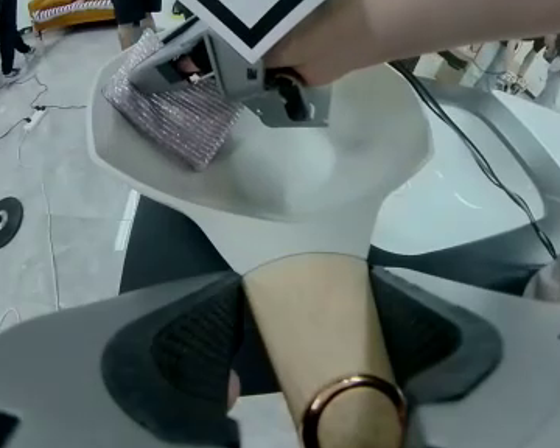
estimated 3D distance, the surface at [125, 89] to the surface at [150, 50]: 4.2 cm
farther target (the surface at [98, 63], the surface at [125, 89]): the surface at [98, 63]
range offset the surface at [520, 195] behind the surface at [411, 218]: 4.4 cm
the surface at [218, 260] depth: 20.8 cm
